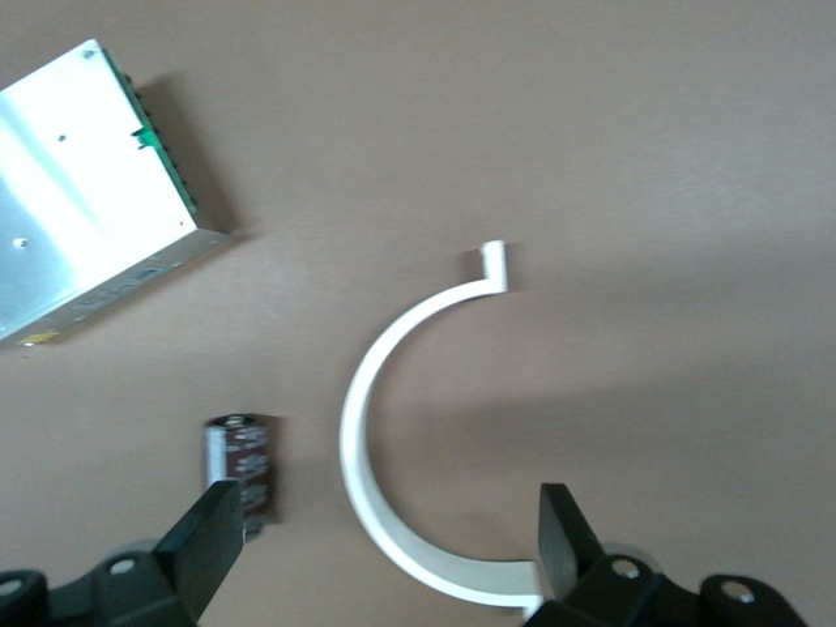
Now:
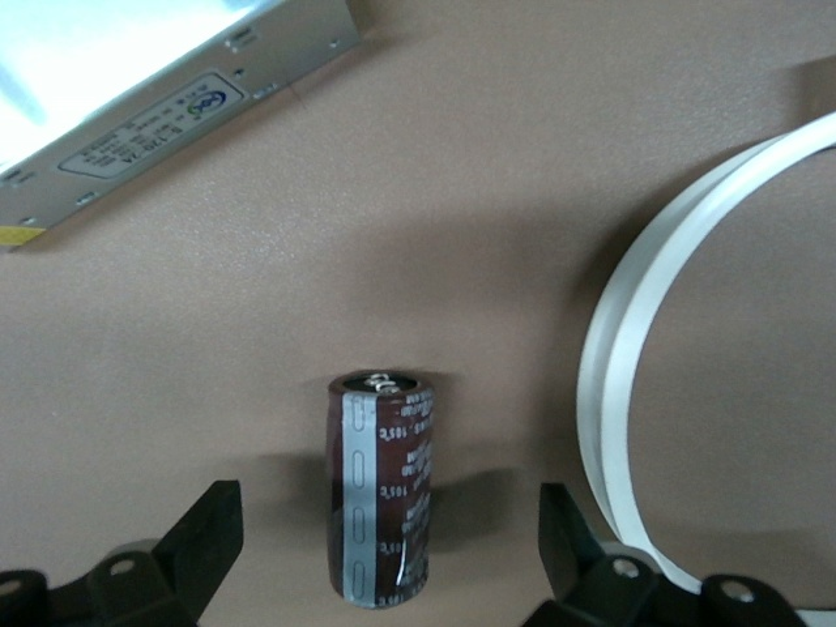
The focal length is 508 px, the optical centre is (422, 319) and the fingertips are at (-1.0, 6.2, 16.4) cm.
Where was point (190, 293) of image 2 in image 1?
[137, 368]
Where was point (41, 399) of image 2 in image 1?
[50, 428]
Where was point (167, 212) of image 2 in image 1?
[126, 324]
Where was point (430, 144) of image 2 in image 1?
[269, 288]
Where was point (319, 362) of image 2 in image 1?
[210, 409]
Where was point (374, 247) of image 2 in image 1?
[239, 345]
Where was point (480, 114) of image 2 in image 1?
[295, 273]
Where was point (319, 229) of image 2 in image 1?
[209, 334]
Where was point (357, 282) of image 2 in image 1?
[230, 365]
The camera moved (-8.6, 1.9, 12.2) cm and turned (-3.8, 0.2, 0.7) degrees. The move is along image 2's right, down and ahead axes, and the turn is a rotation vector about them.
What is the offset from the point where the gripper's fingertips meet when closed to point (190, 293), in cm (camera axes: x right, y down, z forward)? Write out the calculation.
Same point in image 1: (137, 368)
Lens distortion: small
Without the rotation = (137, 368) rotated by (3.8, -0.2, -0.7) degrees = (136, 338)
Disparity in x = 136 - 190 = -54 px
Pixels from centre = 136 - 422 = -286 px
Depth = (focal length × move right - pixels from centre × move ahead) / disparity = (508 × (-8.6) - (-286) × 12.2) / (-54) = (-4368.8 - (-3489.2)) / (-54) = -879.6 / (-54) = 16.3 cm
Right of the camera = (x - centre x) × depth / focal length = (190 - 422) × 16.3 / 508 = -7.4 cm
Down from the camera = (y - centre y) × depth / focal length = (293 - 319) × 16.3 / 508 = -0.8 cm
From the fingertips = (right, down, depth) - fingertips = (-7.4, -0.8, 16.3) - (-1.0, 6.2, 16.4) = (-6.4, -7.0, -0.1) cm
Between the fingers? no
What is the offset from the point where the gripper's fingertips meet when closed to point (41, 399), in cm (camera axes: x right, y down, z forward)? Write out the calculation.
Same point in image 1: (50, 428)
Lens distortion: small, but the shift is too small to rely on once the turn is undone
Depth ≈ 16.5 cm
Right of the camera = (x - centre x) × depth / focal length = (41 - 422) × 16.5 / 508 = -12.4 cm
Down from the camera = (y - centre y) × depth / focal length = (399 - 319) × 16.5 / 508 = 2.6 cm
From the fingertips = (right, down, depth) - fingertips = (-12.4, 2.6, 16.5) - (-1.0, 6.2, 16.4) = (-11.4, -3.6, 0.1) cm
Between the fingers? no
